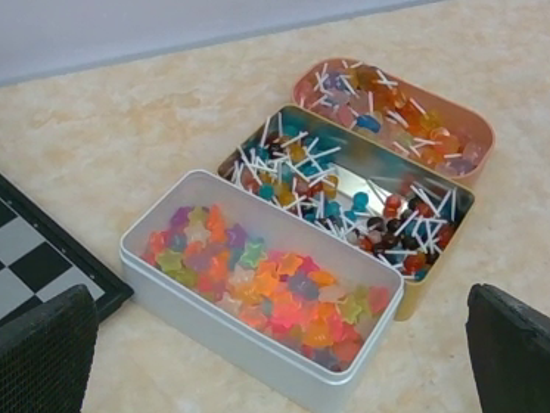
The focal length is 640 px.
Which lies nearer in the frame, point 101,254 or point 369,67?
point 101,254

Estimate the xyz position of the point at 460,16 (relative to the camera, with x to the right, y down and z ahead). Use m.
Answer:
(0.227, -0.232, 0.779)

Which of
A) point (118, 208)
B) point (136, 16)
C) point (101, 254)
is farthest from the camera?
point (136, 16)

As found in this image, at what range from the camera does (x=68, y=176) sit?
0.572m

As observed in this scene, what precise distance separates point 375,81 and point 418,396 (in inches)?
11.96

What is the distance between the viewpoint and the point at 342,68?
62.7cm

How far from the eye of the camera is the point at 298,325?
1.532ft

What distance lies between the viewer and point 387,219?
540mm

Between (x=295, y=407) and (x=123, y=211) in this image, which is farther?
(x=123, y=211)

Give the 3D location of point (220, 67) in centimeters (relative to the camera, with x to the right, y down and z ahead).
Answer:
(-5.8, -14.9, 68.6)

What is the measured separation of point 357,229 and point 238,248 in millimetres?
102

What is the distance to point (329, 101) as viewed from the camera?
599 mm

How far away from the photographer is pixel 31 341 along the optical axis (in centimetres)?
10.8

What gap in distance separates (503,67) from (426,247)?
30.8 centimetres

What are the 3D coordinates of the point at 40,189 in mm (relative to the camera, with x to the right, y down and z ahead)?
(-205, -15, 560)

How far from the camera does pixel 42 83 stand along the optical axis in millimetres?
653

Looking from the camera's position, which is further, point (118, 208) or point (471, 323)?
point (118, 208)

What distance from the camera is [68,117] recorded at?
62.4 cm

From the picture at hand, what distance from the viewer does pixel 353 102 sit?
60.5 cm

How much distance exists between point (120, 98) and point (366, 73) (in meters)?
0.247

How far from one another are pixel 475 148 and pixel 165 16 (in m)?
0.358

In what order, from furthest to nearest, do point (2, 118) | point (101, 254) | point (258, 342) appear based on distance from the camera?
point (2, 118) > point (101, 254) > point (258, 342)

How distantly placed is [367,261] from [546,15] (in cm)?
51.3
